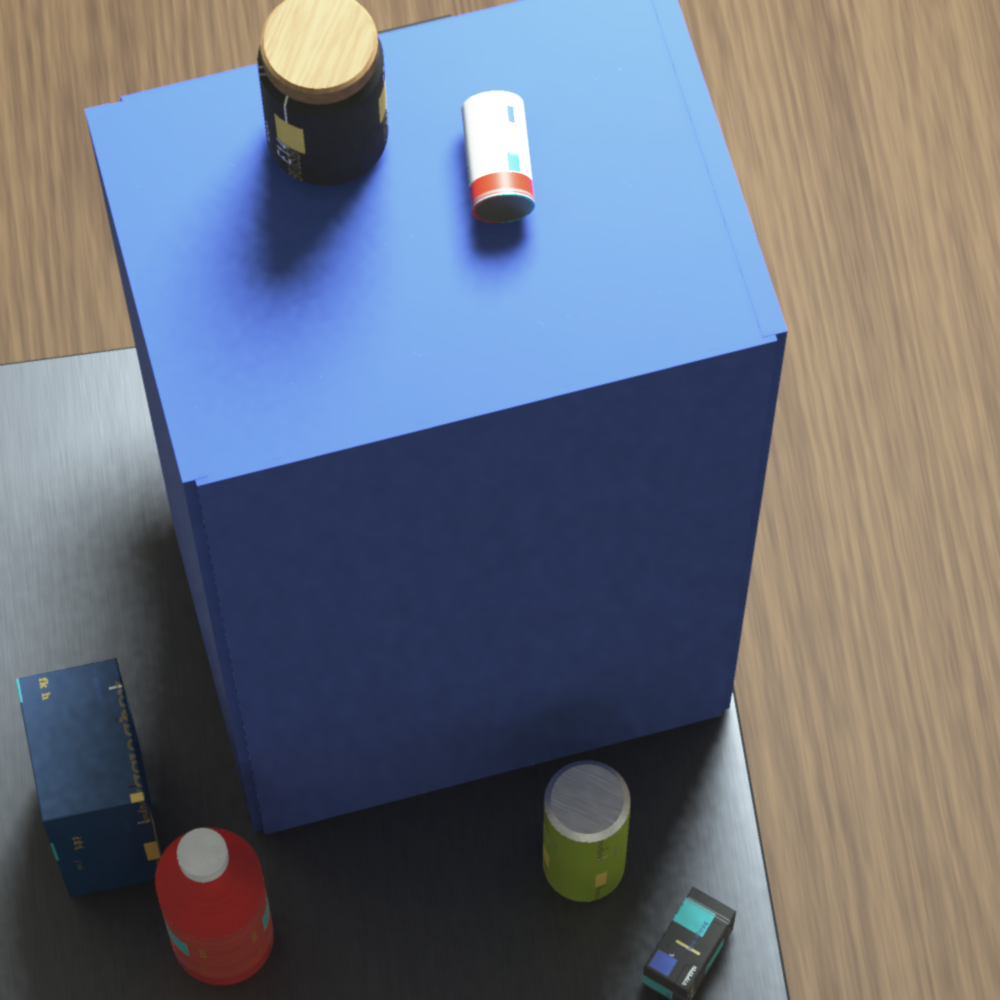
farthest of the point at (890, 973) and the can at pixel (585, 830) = the point at (890, 973)
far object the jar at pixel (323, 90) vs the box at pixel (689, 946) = the box
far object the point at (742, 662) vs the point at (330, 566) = the point at (742, 662)
